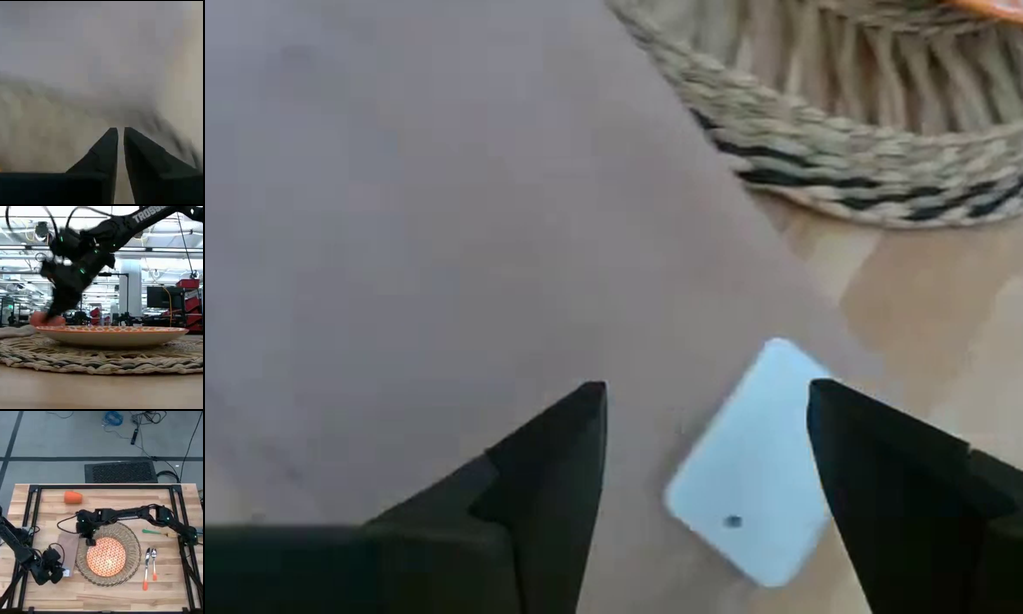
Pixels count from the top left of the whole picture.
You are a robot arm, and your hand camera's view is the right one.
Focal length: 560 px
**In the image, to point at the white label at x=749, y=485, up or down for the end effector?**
Down, toward the white label at x=749, y=485.

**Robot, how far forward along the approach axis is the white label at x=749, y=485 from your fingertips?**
About 2.1cm, forward only.

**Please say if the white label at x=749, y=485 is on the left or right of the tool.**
For the white label at x=749, y=485, it's right.

